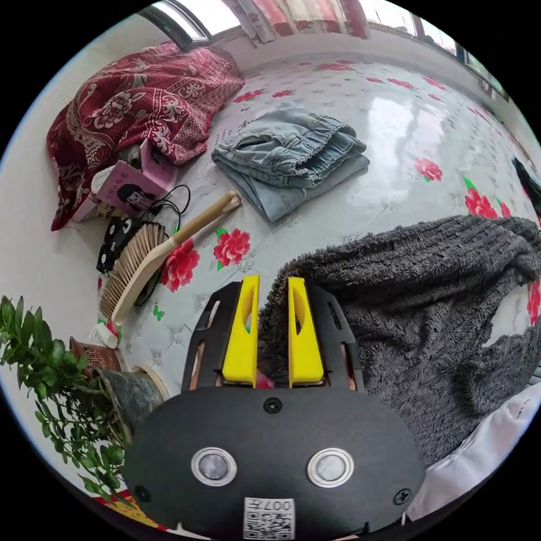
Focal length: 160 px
Question: From the camera, how far is the spot at x=315, y=137? I need it in meters. Answer in JSON.
Answer: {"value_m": 0.228}

Question: Can you tell me whether the spot at x=232, y=205 or the spot at x=164, y=207 is closer to the camera? Answer in JSON.
Answer: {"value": "spot at x=232, y=205"}

Question: Camera distance of the spot at x=391, y=180? I need it in meters. Answer in JSON.
Answer: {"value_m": 0.236}

